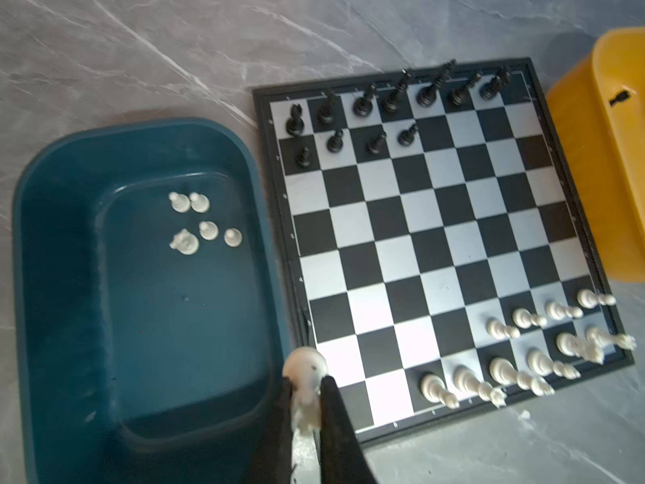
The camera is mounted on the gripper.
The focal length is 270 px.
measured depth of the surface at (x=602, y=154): 0.276 meters.
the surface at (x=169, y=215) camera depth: 0.243 meters.
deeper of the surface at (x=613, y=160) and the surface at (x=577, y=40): The surface at (x=577, y=40).
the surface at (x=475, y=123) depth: 0.295 meters.
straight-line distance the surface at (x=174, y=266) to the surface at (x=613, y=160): 0.416 meters.
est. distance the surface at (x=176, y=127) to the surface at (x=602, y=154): 0.386 meters.
